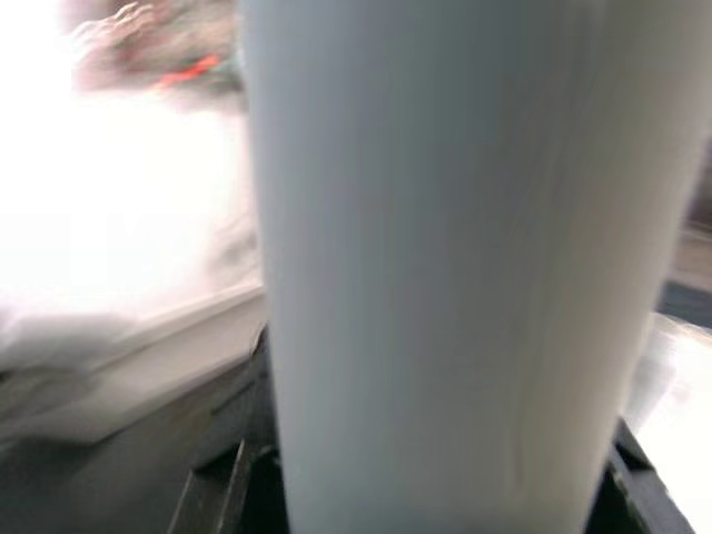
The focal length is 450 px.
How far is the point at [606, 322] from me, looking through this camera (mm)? 51 mm
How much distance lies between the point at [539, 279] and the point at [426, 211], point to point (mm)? 14 mm
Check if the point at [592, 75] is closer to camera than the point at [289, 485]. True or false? True
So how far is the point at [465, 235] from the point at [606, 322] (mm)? 21 mm
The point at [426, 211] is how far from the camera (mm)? 44 mm
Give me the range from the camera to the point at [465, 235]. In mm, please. 45 mm
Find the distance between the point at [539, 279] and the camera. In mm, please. 47 mm
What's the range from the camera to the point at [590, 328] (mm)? 50 mm
